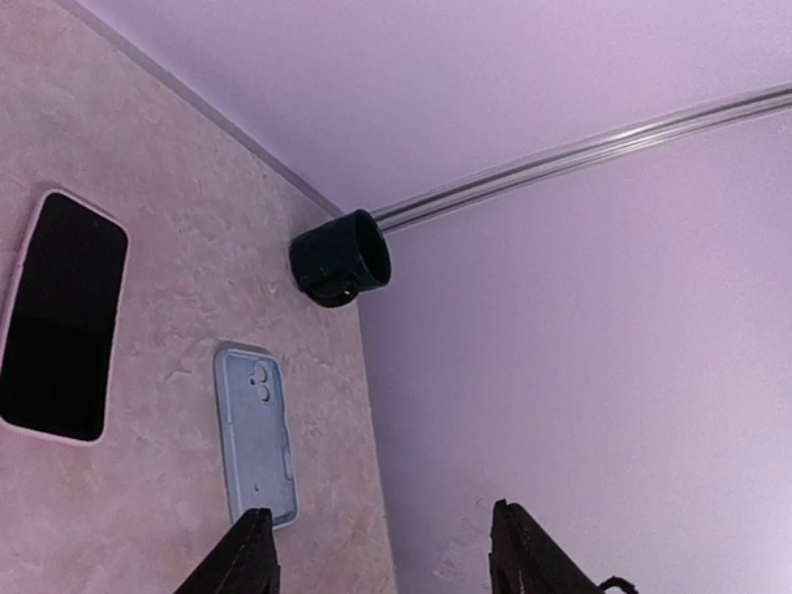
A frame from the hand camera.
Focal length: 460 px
Operator: How far to the left or right of where the gripper is pointing is the grey-blue case seen at (248, 371)? Use cm. Round it.
Robot: About 11cm to the left.
Operator: Could you work out how far sideways the hand must move to line up with the pale pink phone case seen at (35, 214)? Use cm. Round it.
Robot: Roughly 21cm to the left for the pale pink phone case seen at (35, 214).
Operator: In gripper-forward terms, how far away is the pale pink phone case seen at (35, 214) from the tips? Use cm. Round it.
Robot: Roughly 16cm.
Operator: State the up/down offset of the pale pink phone case seen at (35, 214) from the gripper's pointing line in the gripper's own frame. Use cm. Round it.
Robot: That's 4cm up, gripper frame.
Operator: With 10cm more along my pointing direction, would I still be short of the grey-blue case seen at (248, 371)? (yes/no)
Robot: yes
